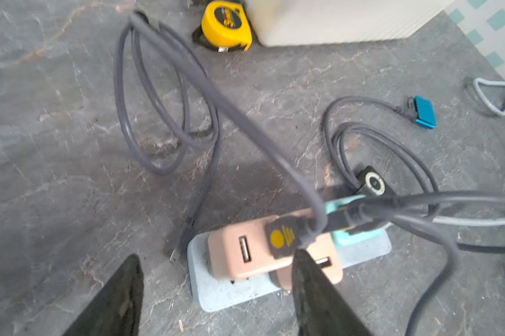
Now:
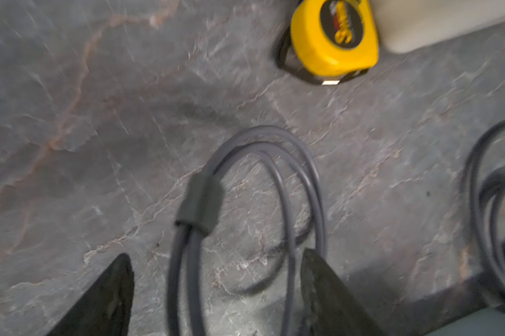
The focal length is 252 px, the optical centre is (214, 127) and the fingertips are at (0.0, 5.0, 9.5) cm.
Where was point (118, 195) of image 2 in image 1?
[74, 87]
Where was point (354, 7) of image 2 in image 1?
[235, 13]
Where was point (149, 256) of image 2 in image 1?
[89, 125]
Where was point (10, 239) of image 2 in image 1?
out of view
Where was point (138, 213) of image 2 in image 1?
[86, 99]
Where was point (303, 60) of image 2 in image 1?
[206, 34]
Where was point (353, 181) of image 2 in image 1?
[242, 110]
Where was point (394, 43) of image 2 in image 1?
[264, 38]
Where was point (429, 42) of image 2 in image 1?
[287, 43]
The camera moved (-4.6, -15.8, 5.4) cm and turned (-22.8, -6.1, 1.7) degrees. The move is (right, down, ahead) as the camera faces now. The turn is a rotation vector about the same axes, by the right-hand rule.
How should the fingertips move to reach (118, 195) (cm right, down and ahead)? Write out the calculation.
In image 1: (74, 87)
Lens distortion: small
Corrected for the turn = (74, 87) rotated by (22.8, 6.1, -1.7) degrees = (87, -19)
Disparity in y = -19 - 195 = -214 px
Pixels from centre = -19 - 127 = -146 px
Depth = (focal length · move down - pixels from centre · move ahead) / disparity = (252 · (-15.8) - (-146) · 5.4) / (-214) = (-3981.6 - (-788.4)) / (-214) = -3193.2 / (-214) = 14.9 cm
Right of the camera ≈ -5.7 cm
Down from the camera ≈ 3.8 cm
Offset = (right, down, depth) - fingertips = (-5.7, 3.8, 14.9) - (0.0, 5.0, 9.5) = (-5.7, -1.2, 5.4) cm
If I closed now, would that point be between the fingertips? no
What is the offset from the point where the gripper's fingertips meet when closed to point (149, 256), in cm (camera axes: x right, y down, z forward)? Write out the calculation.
In image 1: (89, 125)
Lens distortion: small
Corrected for the turn = (89, 125) rotated by (22.8, 6.1, -1.7) degrees = (111, 25)
Disparity in y = 25 - 256 = -231 px
Pixels from centre = 25 - 127 = -102 px
Depth = (focal length · move down - pixels from centre · move ahead) / disparity = (252 · (-15.8) - (-102) · 5.4) / (-231) = (-3981.6 - (-550.8)) / (-231) = -3430.8 / (-231) = 14.9 cm
Right of the camera ≈ -3.8 cm
Down from the camera ≈ 7.1 cm
Offset = (right, down, depth) - fingertips = (-3.8, 7.1, 14.9) - (0.0, 5.0, 9.5) = (-3.8, 2.1, 5.4) cm
If I closed now, would that point be between the fingertips? no
